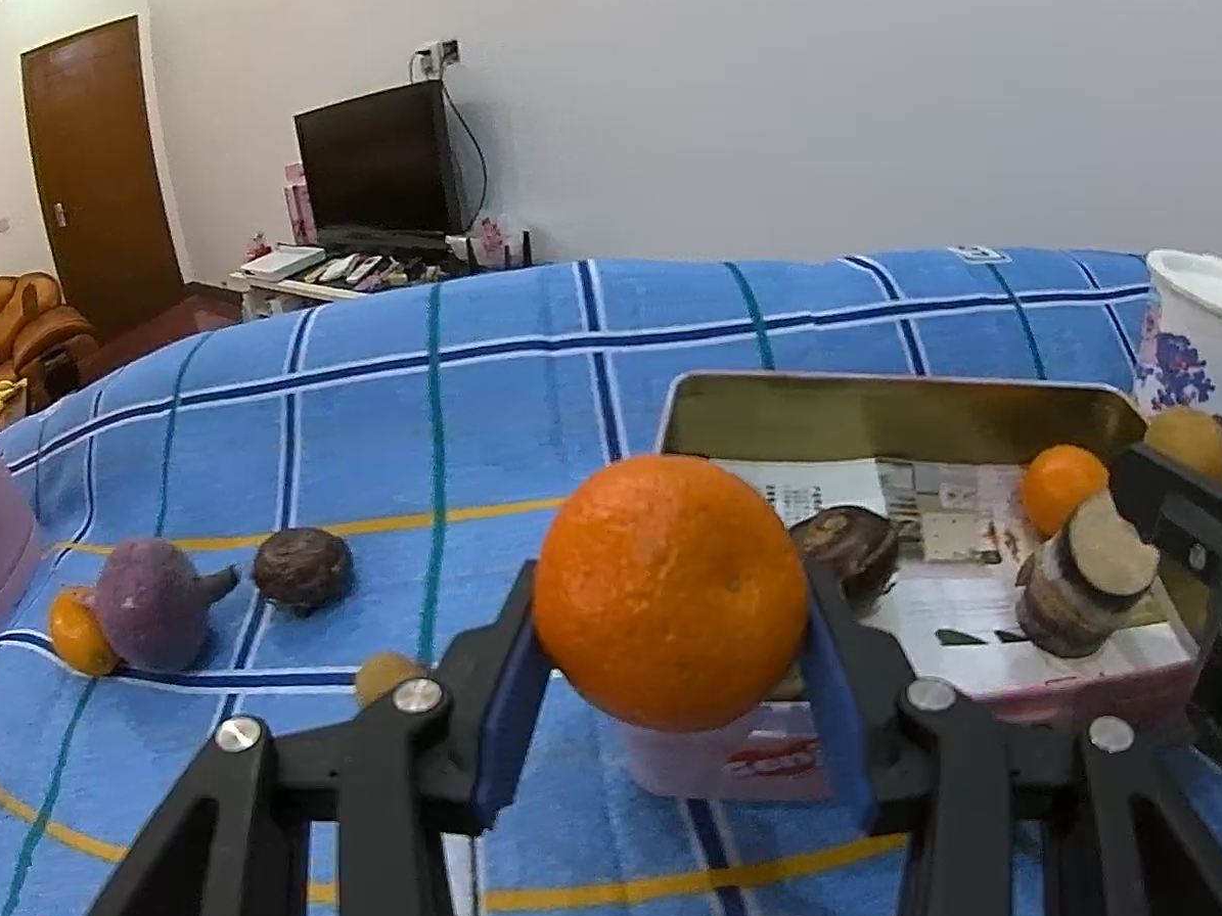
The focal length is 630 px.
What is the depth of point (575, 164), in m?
1.460
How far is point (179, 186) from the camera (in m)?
2.821
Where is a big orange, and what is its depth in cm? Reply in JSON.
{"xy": [667, 580], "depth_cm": 8.6}
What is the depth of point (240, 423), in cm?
25.8
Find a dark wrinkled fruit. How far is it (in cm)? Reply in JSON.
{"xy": [303, 566], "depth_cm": 19.2}
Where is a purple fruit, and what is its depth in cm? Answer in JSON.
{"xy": [155, 603], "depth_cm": 15.3}
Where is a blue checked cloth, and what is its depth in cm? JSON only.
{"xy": [427, 423], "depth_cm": 26.9}
